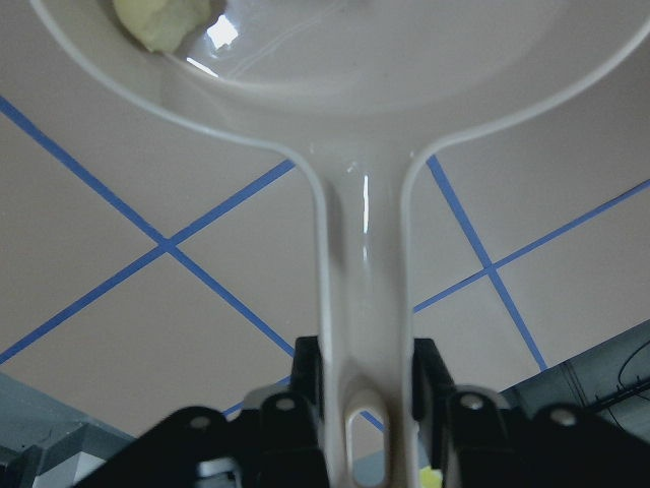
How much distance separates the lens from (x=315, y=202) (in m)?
0.149

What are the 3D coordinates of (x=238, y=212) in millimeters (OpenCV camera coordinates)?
(-83, -26, 417)

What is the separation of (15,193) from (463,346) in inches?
19.57

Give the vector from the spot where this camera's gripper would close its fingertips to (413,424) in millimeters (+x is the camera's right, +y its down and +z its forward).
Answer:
(14, 18, -12)

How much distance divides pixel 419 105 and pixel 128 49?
0.113m

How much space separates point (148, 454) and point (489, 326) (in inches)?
21.30

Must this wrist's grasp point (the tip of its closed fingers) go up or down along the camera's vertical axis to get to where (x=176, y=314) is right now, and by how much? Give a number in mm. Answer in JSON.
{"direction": "down", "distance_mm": 34}

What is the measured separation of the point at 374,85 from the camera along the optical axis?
0.194m

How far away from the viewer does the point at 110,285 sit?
0.440 meters

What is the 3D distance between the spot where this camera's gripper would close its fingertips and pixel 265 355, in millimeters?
401

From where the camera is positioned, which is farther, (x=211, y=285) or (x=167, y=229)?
(x=211, y=285)

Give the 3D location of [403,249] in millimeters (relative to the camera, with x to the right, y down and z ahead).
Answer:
(22, 2, 147)

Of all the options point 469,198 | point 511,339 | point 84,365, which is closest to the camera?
point 469,198

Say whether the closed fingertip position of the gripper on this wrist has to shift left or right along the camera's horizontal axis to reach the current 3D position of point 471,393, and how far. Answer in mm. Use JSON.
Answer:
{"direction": "right", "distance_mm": 21}

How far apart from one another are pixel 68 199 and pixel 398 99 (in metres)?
0.305

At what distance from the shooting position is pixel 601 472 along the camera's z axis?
90mm

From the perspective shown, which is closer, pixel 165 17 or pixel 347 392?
pixel 347 392

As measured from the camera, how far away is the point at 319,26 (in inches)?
7.48

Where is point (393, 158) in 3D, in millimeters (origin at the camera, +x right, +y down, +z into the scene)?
(19, -26, 147)

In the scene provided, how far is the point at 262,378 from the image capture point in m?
0.564

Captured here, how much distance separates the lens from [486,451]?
3.25 inches

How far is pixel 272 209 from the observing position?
422mm

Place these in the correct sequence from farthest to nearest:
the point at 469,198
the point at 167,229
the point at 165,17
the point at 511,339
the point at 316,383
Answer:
1. the point at 511,339
2. the point at 469,198
3. the point at 167,229
4. the point at 165,17
5. the point at 316,383

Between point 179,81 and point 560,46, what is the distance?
0.459 feet

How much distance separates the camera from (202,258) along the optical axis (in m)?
0.441

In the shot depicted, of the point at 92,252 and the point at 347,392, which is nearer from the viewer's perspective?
the point at 347,392

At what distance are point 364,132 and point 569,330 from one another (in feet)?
1.850
